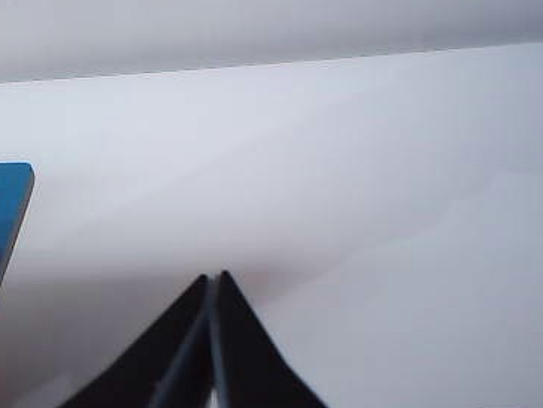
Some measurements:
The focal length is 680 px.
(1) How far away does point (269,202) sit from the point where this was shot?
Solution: about 0.364 meters
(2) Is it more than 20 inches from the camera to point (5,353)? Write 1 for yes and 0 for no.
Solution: 0
